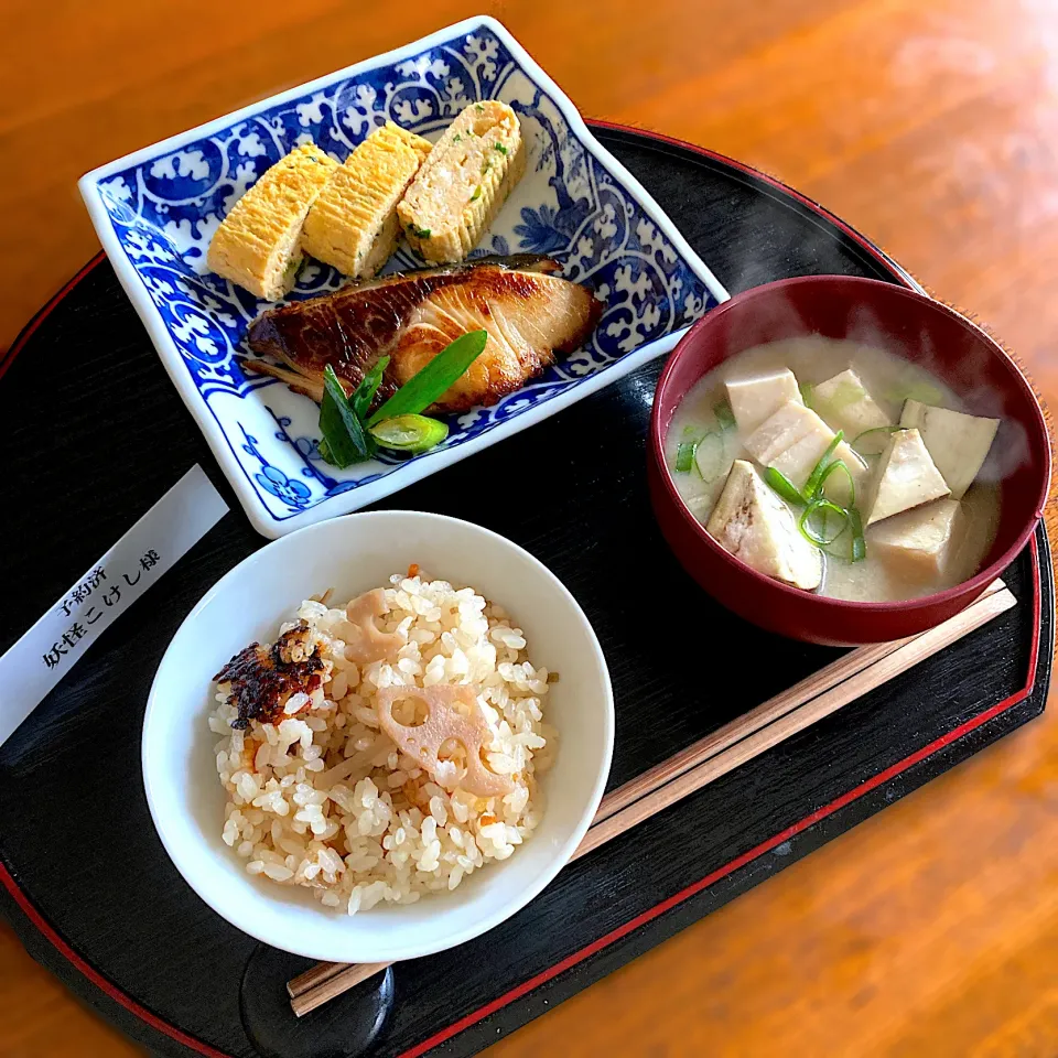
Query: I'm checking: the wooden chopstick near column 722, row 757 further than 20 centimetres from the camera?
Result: yes
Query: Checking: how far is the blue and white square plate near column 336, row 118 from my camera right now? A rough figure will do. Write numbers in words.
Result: forty-seven centimetres
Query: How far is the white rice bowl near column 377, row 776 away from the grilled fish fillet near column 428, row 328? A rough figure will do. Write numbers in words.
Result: fourteen centimetres
